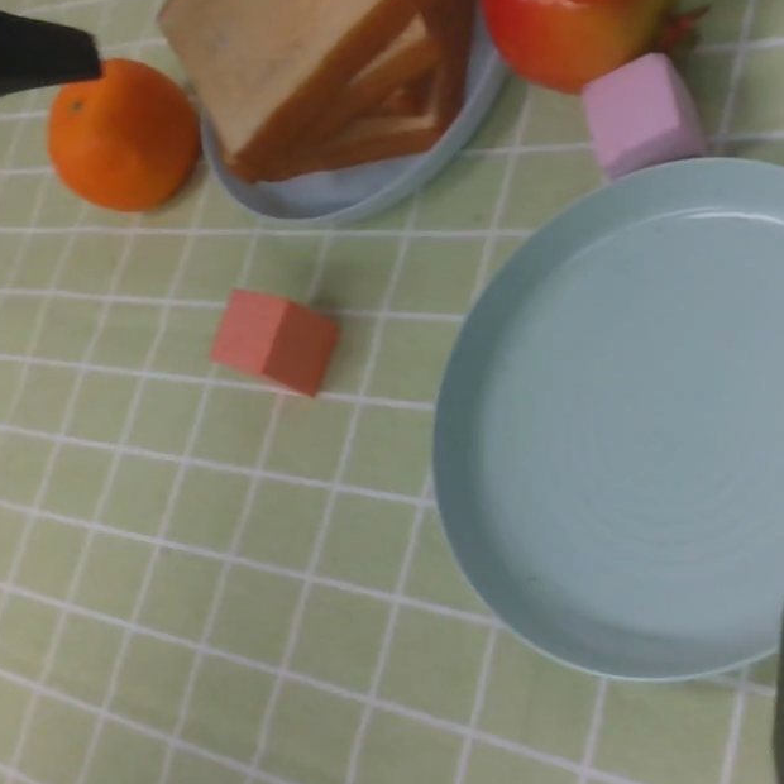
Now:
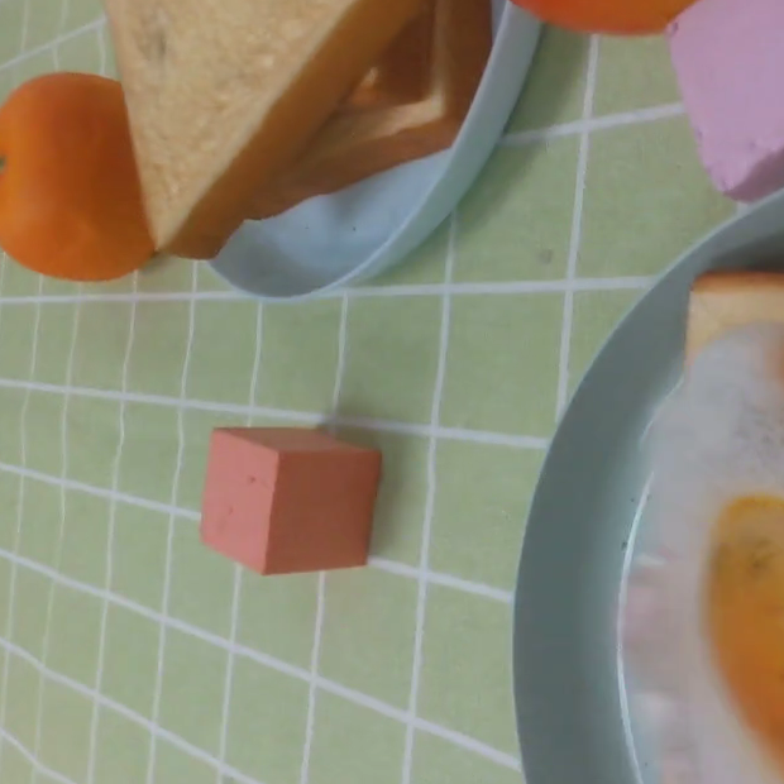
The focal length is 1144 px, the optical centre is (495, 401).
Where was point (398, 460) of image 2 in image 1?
[351, 334]
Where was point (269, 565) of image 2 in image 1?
[266, 368]
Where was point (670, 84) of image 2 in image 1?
[576, 124]
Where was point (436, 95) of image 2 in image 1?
[430, 114]
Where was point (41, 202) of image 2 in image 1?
[110, 138]
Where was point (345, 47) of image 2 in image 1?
[392, 69]
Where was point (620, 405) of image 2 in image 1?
[518, 286]
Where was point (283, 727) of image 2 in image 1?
[224, 507]
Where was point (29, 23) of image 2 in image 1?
hidden
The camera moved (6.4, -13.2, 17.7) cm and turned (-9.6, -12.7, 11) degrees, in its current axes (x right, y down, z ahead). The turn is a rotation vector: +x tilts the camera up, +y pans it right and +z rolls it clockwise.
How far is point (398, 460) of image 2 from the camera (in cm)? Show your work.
Match in image 1: (351, 334)
Lens distortion: small
Without the rotation = (351, 334) rotated by (9.6, 12.7, -11) degrees = (575, 144)
Shift in y = 144 - 460 = -316 px
Pixels from centre = 144 - 401 = -257 px
Depth = (focal length * move down - pixels from centre * move ahead) / shift = (1144 * (-13.2) - (-257) * 17.7) / (-316) = (-15100.8 - (-4548.9)) / (-316) = -10551.9 / (-316) = 33.4 cm
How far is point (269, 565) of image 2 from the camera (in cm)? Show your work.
Match in image 1: (266, 368)
Lens distortion: small
Without the rotation = (266, 368) rotated by (9.6, 12.7, -11) degrees = (499, 197)
Shift in y = 197 - 565 = -368 px
Pixels from centre = 197 - 401 = -204 px
Depth = (focal length * move down - pixels from centre * move ahead) / shift = (1144 * (-13.2) - (-204) * 17.7) / (-368) = (-15100.8 - (-3610.8)) / (-368) = -11490 / (-368) = 31.2 cm
